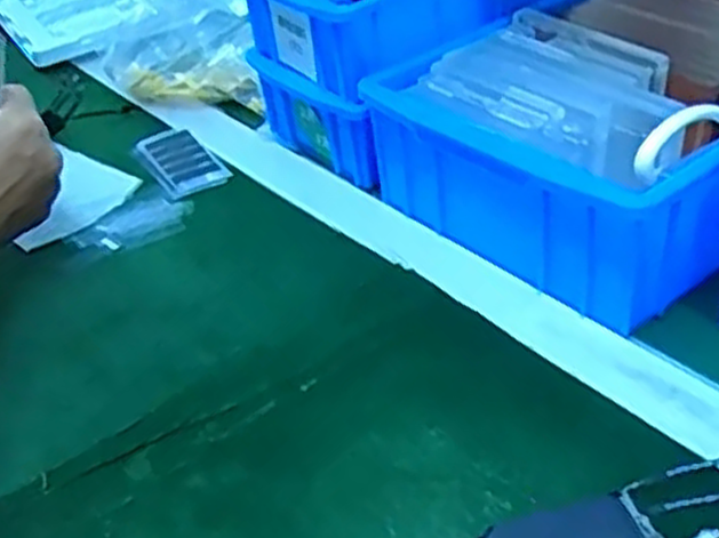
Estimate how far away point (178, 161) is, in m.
0.63
